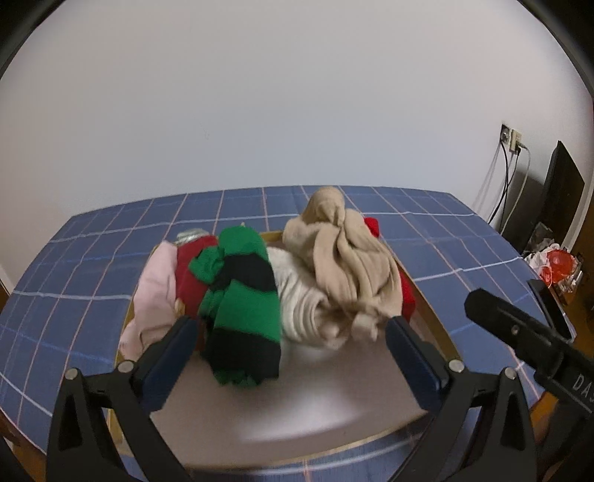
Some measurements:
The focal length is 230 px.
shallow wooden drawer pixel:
column 433, row 319
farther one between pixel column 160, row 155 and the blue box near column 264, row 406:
Not in frame.
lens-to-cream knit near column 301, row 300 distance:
17.4 cm.
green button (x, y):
Not found.
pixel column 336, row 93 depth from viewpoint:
36.4 cm.
